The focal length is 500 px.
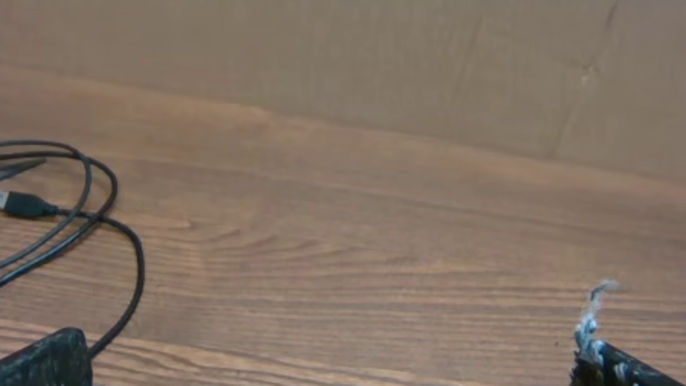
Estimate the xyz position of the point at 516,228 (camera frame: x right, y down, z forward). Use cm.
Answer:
(16.8, 3.4, 48.2)

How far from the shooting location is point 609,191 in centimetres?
59.4

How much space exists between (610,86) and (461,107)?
7.12 inches

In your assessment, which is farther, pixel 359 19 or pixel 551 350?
pixel 359 19

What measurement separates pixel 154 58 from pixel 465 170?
392mm

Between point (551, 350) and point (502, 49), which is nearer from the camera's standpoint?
point (551, 350)

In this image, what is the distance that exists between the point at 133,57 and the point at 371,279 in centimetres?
41.4

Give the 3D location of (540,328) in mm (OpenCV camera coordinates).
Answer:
(145, 100, 366)

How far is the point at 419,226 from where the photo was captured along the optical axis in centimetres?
45.3

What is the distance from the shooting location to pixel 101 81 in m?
0.598

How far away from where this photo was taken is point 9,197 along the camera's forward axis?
361 millimetres

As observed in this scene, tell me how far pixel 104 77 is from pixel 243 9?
0.195 m

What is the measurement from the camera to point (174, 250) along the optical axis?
0.364 m

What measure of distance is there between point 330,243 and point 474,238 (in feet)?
0.455

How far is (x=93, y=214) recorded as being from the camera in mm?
376

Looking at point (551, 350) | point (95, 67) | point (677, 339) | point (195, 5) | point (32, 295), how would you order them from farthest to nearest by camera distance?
point (95, 67), point (195, 5), point (677, 339), point (551, 350), point (32, 295)

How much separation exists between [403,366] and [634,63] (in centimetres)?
49.0

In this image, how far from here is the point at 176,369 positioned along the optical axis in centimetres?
27.9

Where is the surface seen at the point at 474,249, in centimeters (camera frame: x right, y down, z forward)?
(11.6, 5.0, 43.8)

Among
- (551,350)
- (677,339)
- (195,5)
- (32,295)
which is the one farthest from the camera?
(195,5)

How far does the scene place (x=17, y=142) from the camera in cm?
44.1

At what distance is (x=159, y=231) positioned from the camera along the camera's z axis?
14.92 inches
